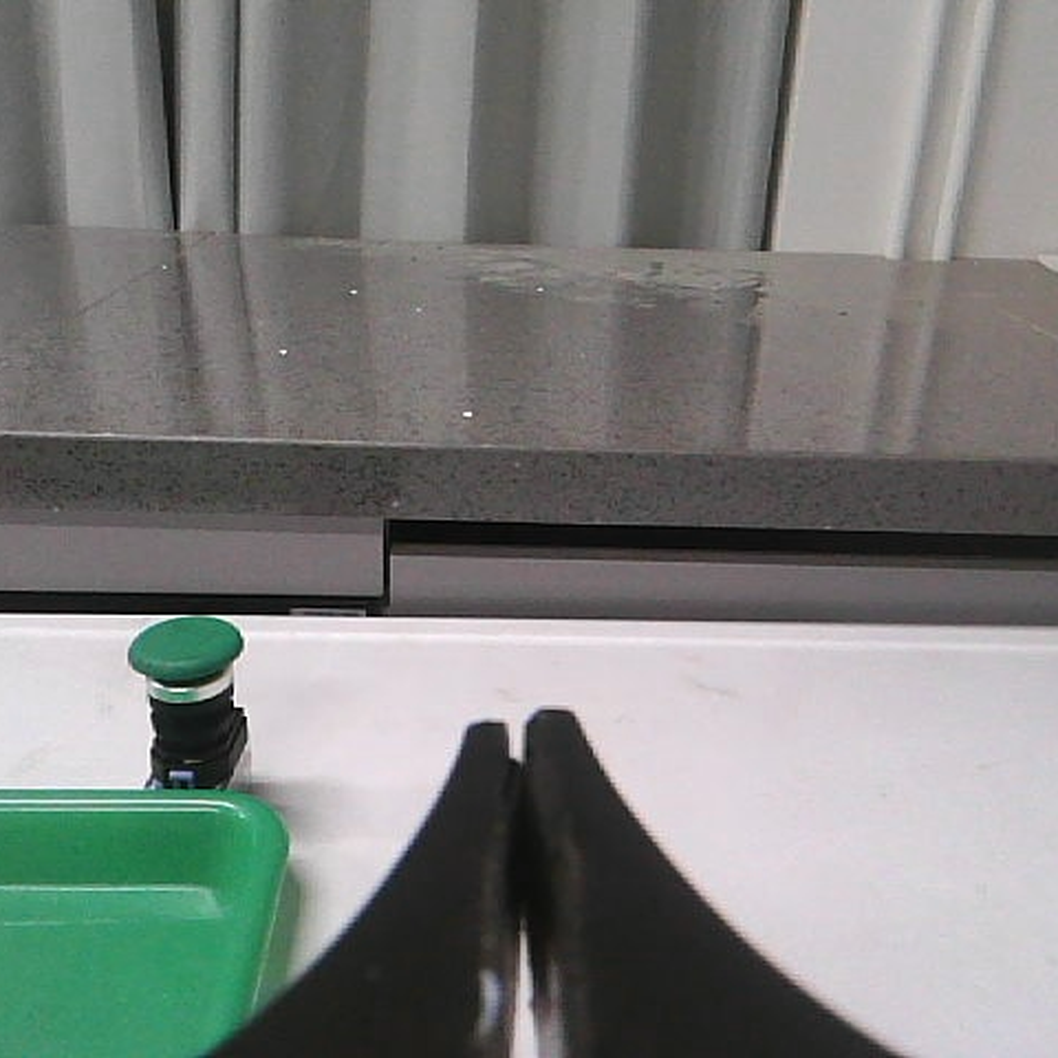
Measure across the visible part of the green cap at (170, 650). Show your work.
Actual size ~ 3.8 cm
Edges: (131, 650), (241, 650)
Apparent size = 241 - 131 = 110 px
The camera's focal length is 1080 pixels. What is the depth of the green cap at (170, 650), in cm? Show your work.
Distance from the camera = focal length * actual size / apparent size = 1080 * 3.8 / 110 = 37.3 cm
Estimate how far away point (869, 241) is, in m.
1.109
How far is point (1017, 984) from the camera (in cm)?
35.8
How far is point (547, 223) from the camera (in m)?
1.141
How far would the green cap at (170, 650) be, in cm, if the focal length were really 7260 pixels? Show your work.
Distance from the camera = focal length * actual size / apparent size = 7260 * 3.8 / 110 = 250.8 cm
